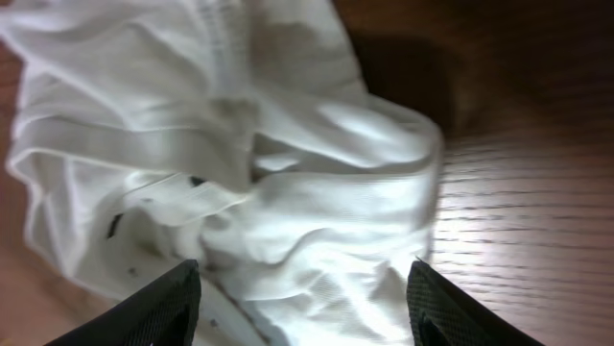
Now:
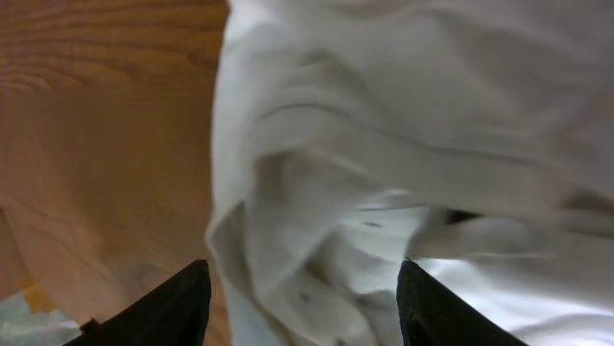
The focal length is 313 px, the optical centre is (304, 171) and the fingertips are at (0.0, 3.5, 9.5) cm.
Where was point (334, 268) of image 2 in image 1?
[160, 241]
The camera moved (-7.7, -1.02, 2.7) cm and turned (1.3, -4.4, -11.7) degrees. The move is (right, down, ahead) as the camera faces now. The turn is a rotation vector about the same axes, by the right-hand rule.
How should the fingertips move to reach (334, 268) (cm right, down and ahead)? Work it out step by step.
Same point in image 1: (160, 241)
Lens distortion: small
Corrected for the turn = (160, 241) rotated by (-1.3, 4.4, 11.7) degrees = (176, 219)
Parallax in x = 176 - 334 = -158 px
Pixels from centre = 176 - 304 = -128 px
Depth = (focal length * move right - pixels from centre * move ahead) / parallax = (313 * (-7.7) - (-128) * 2.7) / (-158) = (-2410.1 - (-345.6)) / (-158) = -2064.5 / (-158) = 13.1 cm
Right of the camera = (x - centre x) * depth / focal length = (334 - 304) * 13.1 / 313 = 1.3 cm
Down from the camera = (y - centre y) * depth / focal length = (268 - 171) * 13.1 / 313 = 4.1 cm
From the fingertips = (right, down, depth) - fingertips = (1.3, 4.1, 13.1) - (0.0, 3.5, 9.5) = (1.3, 0.6, 3.6) cm
Would closing now pinch that exact spot? no
